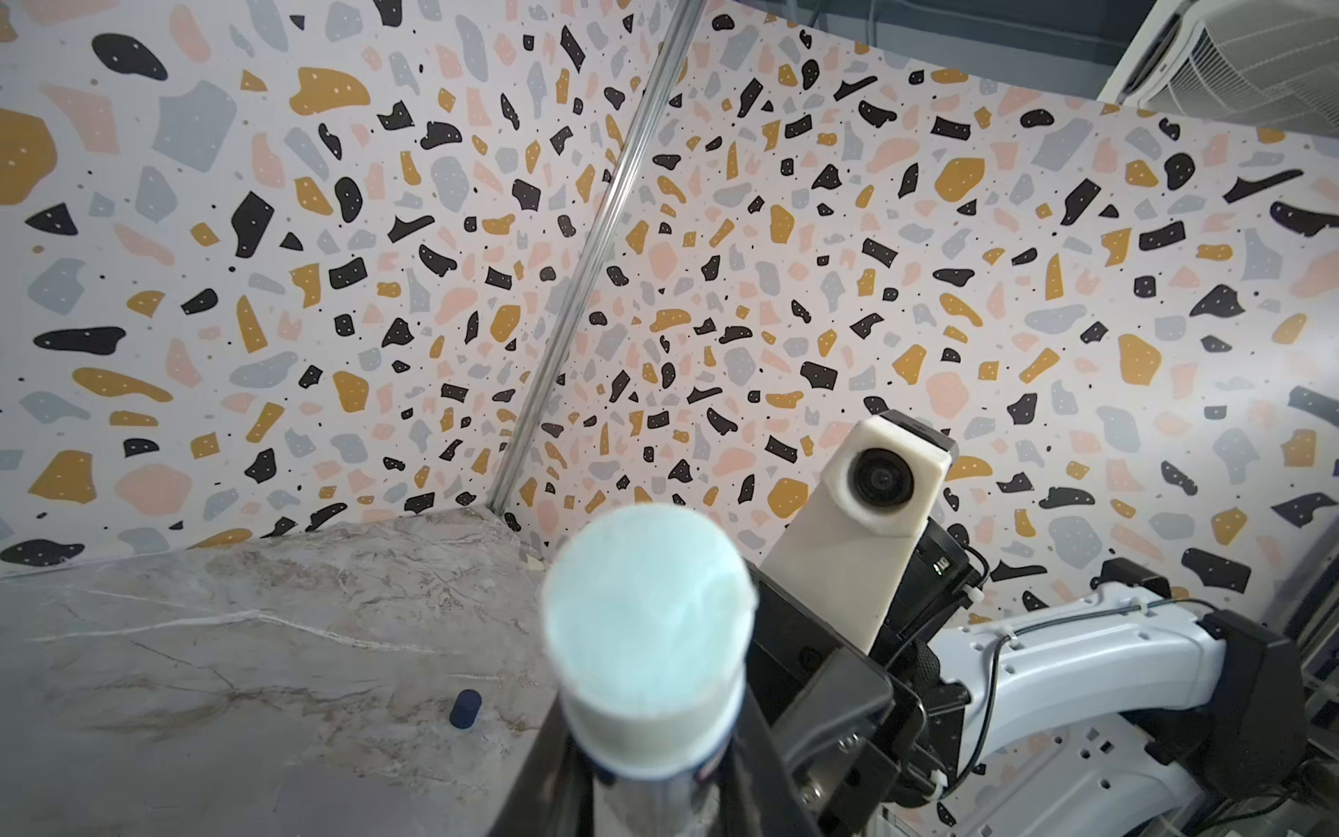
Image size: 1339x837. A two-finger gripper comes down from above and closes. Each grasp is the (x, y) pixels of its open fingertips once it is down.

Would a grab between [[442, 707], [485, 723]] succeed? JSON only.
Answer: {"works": true}

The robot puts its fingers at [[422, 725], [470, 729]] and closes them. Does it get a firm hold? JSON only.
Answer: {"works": false, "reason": "slips"}

